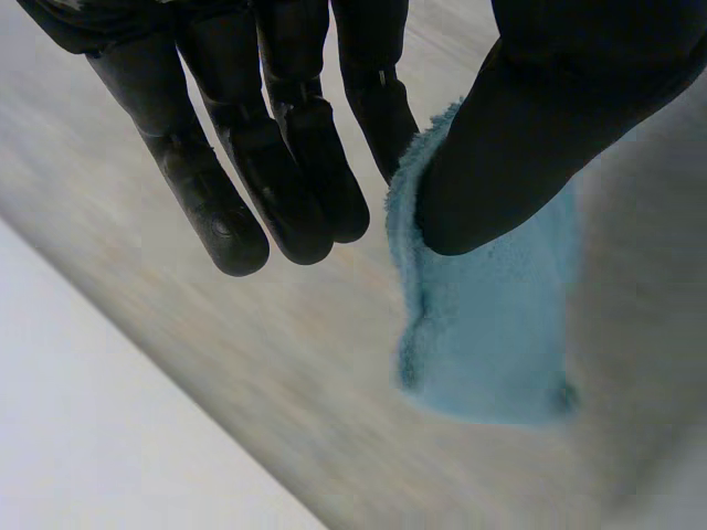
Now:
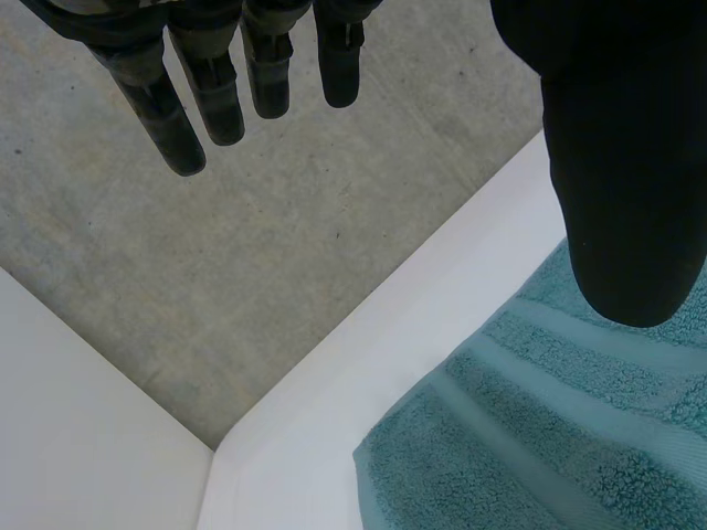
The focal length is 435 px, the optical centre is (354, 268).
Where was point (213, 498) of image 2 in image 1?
out of view
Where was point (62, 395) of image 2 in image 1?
out of view
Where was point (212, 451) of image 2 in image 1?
out of view
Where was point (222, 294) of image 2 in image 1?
[482, 464]
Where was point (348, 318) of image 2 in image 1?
[661, 488]
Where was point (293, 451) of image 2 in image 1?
out of view
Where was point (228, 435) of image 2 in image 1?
out of view
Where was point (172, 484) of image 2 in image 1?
out of view
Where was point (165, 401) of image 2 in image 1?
out of view
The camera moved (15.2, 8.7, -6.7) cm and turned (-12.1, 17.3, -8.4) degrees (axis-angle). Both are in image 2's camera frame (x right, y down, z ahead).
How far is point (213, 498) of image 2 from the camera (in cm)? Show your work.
In image 1: out of view, so can't triangulate
Depth: about 49.6 cm
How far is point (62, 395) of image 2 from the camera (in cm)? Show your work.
In image 1: out of view, so can't triangulate
Depth: about 47.3 cm
